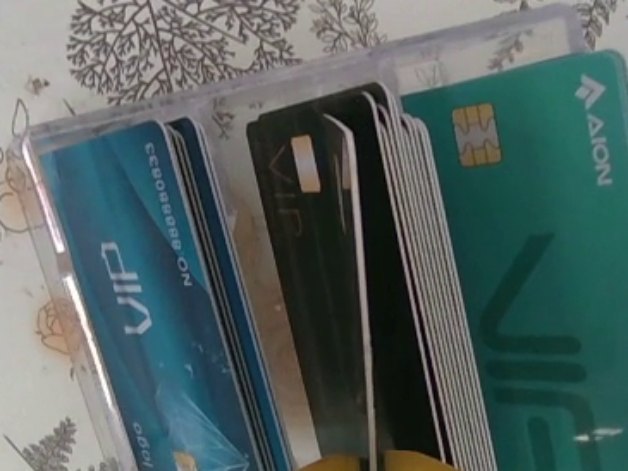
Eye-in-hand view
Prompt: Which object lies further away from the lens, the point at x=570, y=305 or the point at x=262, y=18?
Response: The point at x=262, y=18.

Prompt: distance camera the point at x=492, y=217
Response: 123 mm.

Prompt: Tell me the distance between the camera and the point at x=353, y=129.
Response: 111 mm.

